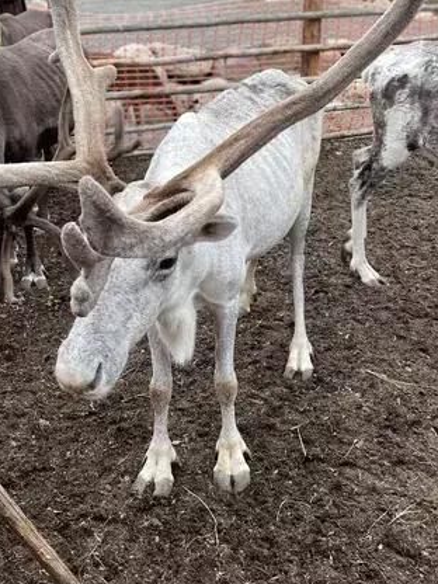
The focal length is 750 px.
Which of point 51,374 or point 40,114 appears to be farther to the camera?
point 40,114

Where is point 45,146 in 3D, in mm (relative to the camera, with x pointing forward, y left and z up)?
(5025, 1176, 984)

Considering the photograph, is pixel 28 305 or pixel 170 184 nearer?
pixel 170 184

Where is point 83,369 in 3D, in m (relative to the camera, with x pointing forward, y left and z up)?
(2.06, 0.38, -0.22)

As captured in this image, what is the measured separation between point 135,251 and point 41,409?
1.72 metres

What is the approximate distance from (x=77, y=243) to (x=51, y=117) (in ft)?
10.1

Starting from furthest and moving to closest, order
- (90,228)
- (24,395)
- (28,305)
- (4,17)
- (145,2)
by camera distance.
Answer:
(145,2), (4,17), (28,305), (24,395), (90,228)

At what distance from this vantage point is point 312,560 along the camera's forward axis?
266 centimetres

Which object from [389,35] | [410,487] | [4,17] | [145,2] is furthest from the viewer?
[145,2]

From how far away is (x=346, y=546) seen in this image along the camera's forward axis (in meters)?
2.72

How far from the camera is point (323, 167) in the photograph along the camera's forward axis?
663 centimetres

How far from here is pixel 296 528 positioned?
2.80 metres

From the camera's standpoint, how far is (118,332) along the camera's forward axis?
7.01ft

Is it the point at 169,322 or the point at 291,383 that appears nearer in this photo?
the point at 169,322

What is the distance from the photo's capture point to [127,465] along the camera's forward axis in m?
3.11

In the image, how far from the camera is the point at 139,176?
636cm

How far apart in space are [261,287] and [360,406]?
1293 mm

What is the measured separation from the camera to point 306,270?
4.84 meters

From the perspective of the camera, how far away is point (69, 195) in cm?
584

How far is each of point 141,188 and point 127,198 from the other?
0.27 ft

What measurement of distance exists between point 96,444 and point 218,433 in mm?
542

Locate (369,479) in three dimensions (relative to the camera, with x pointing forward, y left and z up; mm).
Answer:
(3065, -608, -759)

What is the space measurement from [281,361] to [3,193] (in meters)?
1.68
